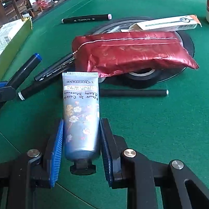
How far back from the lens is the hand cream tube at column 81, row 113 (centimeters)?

~11.9 cm.

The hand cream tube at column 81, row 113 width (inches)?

~1.0 in.

